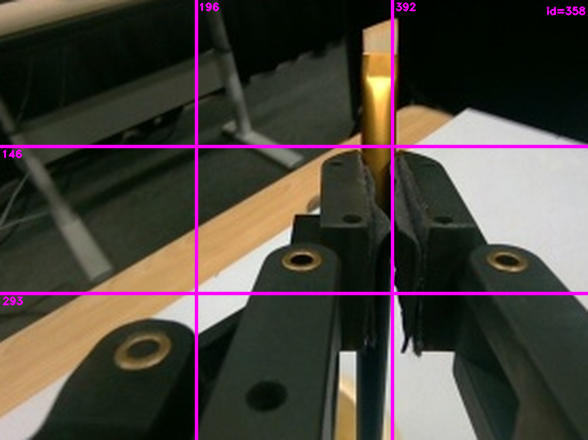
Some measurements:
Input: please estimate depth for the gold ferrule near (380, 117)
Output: 0.3 ft
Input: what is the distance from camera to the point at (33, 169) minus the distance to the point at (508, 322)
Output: 4.9 ft
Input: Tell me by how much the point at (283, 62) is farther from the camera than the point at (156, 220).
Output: 2.8 ft
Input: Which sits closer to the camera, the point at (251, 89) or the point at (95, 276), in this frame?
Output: the point at (95, 276)
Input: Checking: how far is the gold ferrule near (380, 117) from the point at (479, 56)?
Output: 3.6 ft
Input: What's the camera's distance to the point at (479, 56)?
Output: 3.4 ft
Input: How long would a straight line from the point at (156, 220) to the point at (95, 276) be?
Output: 0.9 ft
